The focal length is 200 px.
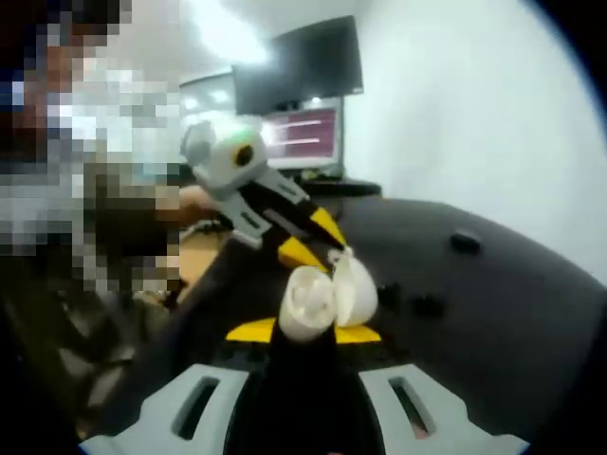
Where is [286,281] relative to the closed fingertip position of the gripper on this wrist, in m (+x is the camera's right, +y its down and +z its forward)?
(-0.027, -0.008, 0.050)

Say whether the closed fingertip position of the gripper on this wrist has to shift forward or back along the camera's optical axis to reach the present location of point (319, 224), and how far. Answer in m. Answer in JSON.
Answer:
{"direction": "forward", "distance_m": 0.083}

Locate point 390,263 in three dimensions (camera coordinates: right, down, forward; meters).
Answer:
(0.095, 0.038, 0.208)

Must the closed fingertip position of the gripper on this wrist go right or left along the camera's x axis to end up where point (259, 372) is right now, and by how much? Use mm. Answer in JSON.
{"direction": "left", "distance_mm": 28}

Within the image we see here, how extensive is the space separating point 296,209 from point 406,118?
3.400ft

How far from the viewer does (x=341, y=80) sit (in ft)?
1.766

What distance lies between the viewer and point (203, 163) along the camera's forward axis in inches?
6.83

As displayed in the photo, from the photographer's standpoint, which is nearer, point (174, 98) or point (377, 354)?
point (377, 354)

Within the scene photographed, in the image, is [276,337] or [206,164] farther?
[206,164]

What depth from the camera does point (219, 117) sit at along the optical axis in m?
2.286

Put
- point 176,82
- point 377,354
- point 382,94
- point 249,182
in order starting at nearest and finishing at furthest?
point 377,354 < point 249,182 < point 382,94 < point 176,82

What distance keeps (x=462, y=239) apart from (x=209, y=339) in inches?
13.03

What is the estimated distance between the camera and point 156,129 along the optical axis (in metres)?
1.877

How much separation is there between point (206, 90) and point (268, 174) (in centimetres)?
300.5

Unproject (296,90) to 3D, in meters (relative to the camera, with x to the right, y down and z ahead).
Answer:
(-0.032, -0.545, 0.655)

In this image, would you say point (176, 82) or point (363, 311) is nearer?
point (363, 311)

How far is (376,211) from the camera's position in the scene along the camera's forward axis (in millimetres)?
475

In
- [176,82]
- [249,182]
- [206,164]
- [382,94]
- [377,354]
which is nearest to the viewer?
[377,354]

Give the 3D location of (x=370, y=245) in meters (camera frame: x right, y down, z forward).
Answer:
(0.089, 0.022, 0.261)

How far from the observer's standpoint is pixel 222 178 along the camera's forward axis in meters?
0.185

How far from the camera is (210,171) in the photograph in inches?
6.87

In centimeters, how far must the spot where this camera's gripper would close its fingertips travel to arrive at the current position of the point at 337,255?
8.4

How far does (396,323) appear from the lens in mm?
116

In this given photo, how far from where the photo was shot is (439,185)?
2.321ft

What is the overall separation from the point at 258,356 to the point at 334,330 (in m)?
0.043

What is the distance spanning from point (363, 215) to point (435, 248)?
0.208 metres

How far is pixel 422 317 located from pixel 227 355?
129 millimetres
